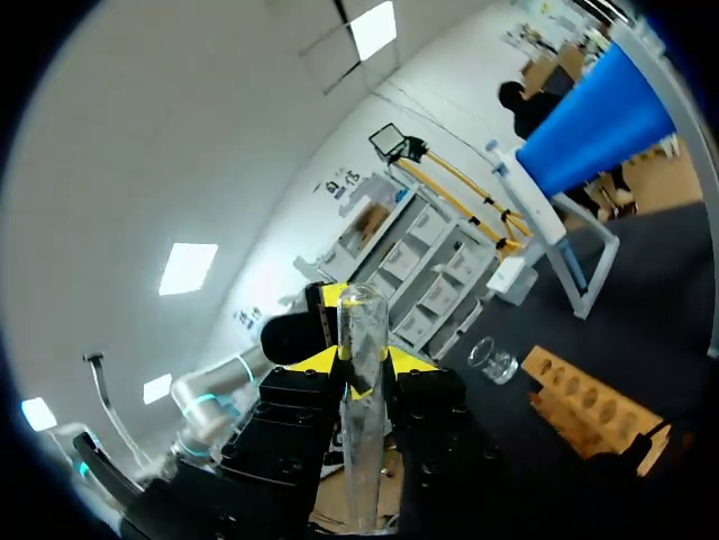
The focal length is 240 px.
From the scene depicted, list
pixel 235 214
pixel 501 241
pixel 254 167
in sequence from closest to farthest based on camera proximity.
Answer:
pixel 501 241, pixel 254 167, pixel 235 214

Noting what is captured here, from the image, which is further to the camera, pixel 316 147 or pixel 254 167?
pixel 316 147

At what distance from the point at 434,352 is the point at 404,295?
2.033ft

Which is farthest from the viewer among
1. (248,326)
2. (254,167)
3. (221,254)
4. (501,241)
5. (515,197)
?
(248,326)

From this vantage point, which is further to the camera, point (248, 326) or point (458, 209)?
point (248, 326)

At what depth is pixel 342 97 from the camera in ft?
7.013

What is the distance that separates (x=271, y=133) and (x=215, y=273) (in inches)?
67.44

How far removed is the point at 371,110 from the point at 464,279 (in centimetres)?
217.5

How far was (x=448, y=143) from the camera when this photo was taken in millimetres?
2243

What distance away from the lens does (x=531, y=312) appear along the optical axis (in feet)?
1.376

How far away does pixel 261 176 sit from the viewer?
6.878ft

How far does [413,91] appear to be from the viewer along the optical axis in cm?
233.2

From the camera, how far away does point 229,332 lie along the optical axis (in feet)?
9.296

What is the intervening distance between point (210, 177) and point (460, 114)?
2.691m

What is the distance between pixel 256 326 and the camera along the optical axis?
2.729m

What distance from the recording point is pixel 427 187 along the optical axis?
1.739m

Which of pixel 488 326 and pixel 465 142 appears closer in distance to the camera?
pixel 488 326

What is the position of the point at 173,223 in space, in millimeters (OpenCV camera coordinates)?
(-1587, -328, 1482)

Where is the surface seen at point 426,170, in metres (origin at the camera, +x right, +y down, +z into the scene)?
(0.646, -0.962, 2.285)

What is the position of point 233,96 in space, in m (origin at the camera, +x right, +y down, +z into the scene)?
(-0.938, -1.190, 1.188)

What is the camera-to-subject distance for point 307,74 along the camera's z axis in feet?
5.084

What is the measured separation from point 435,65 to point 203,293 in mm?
4209

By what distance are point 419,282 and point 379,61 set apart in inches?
101.42
